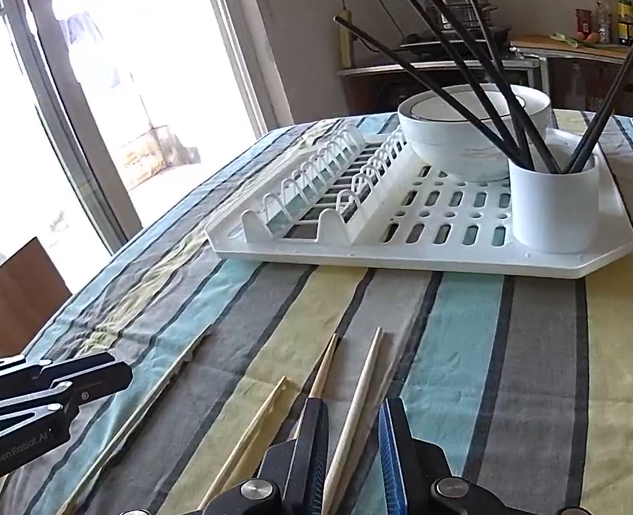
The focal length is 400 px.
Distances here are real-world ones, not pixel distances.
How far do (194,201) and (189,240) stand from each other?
0.427 ft

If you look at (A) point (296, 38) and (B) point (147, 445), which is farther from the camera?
(A) point (296, 38)

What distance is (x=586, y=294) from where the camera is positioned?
0.728 ft

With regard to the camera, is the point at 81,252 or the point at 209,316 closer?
the point at 209,316

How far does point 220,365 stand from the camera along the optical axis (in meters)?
0.27

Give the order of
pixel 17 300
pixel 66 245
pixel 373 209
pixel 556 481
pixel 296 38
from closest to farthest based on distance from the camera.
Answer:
pixel 556 481
pixel 373 209
pixel 17 300
pixel 66 245
pixel 296 38

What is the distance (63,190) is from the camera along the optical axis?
95.8 centimetres

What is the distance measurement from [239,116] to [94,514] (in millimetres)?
1420

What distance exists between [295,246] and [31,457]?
0.861 ft

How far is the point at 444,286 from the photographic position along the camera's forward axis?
0.27 meters

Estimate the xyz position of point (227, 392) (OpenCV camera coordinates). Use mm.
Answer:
(-58, 84, 242)

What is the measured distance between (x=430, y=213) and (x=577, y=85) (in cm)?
132.4

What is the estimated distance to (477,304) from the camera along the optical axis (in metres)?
0.24

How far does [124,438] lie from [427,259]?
0.813ft

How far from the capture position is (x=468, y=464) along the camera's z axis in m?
0.16

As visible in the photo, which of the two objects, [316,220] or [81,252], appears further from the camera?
[81,252]

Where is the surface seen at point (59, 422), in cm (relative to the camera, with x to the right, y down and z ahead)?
(-12.6, 7.4, 15.3)

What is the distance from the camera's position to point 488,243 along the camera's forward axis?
282 millimetres

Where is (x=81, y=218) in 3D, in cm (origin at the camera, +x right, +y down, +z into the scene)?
(-67.4, -13.0, 101.1)

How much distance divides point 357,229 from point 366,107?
1.35 m

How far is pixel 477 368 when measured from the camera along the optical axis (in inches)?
8.05

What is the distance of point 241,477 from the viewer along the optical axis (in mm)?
188

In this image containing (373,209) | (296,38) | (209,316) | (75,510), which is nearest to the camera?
(75,510)
